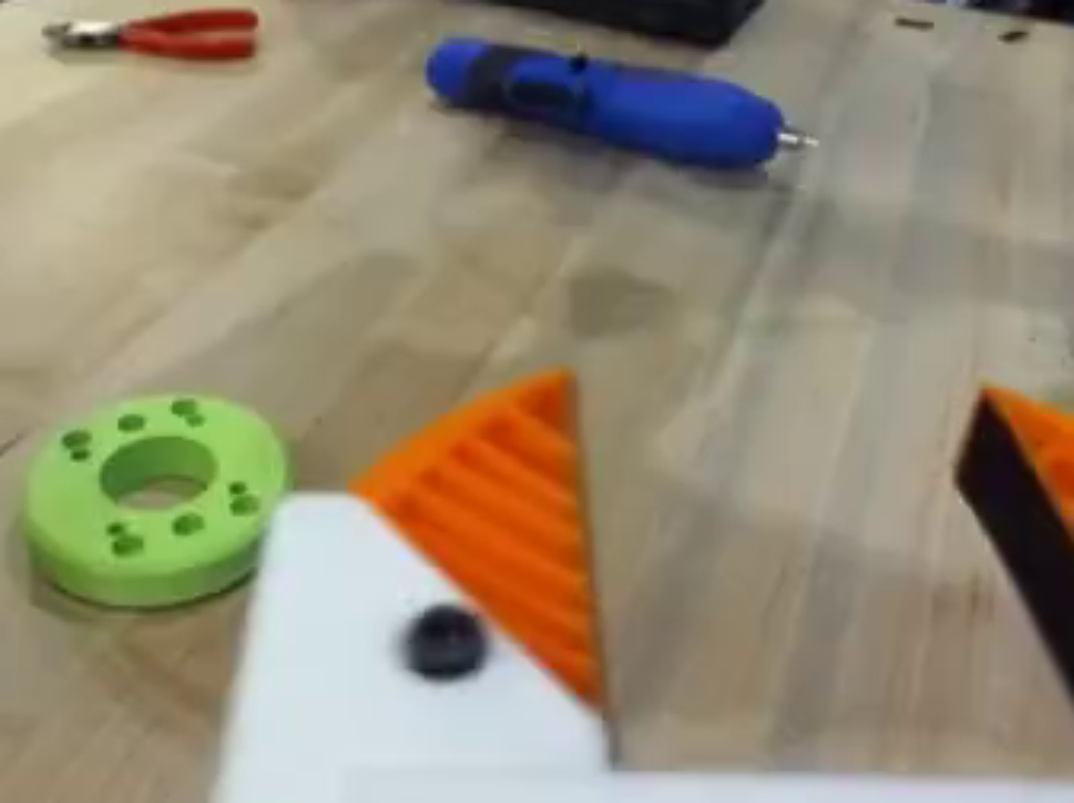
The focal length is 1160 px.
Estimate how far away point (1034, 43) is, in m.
0.830
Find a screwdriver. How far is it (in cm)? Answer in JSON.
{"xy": [603, 106], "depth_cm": 63.4}
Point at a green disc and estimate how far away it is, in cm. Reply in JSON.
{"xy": [154, 495], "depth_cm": 40.2}
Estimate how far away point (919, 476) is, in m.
0.435
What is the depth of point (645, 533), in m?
0.404
